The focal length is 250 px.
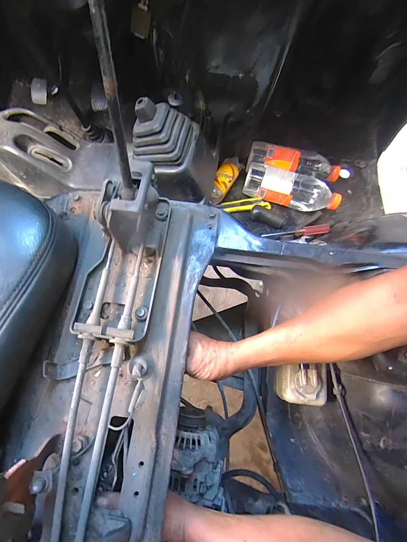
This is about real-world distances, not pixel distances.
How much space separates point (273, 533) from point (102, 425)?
233 mm

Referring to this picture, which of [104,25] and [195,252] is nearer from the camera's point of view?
[104,25]

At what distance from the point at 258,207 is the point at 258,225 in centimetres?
4.6

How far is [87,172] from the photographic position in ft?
2.051

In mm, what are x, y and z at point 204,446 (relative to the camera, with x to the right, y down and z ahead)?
(1, 271, 376)

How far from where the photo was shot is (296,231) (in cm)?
64.1

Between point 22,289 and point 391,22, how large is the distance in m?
0.884

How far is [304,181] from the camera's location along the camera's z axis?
2.218 ft

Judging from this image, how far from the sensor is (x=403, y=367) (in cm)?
36.2

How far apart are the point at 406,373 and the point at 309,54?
2.391ft

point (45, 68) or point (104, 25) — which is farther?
point (45, 68)

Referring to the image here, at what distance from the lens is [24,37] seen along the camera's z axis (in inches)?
20.24

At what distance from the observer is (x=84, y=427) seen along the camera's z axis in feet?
0.994

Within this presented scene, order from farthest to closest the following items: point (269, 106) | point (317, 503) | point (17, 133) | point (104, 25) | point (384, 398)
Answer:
point (269, 106) > point (17, 133) > point (317, 503) > point (384, 398) > point (104, 25)

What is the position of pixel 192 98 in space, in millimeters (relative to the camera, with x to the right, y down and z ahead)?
(-27, -387, 587)

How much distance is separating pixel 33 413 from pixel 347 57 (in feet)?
3.205

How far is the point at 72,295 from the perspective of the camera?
36.4 centimetres

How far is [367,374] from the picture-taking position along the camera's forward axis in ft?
1.312

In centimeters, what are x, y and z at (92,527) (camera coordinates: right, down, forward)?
(-12.6, 29.2, 26.9)

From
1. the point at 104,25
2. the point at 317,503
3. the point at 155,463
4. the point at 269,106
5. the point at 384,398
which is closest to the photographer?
the point at 104,25

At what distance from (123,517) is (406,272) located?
0.432 m

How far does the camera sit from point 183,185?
0.527 meters

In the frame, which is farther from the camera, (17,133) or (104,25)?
(17,133)
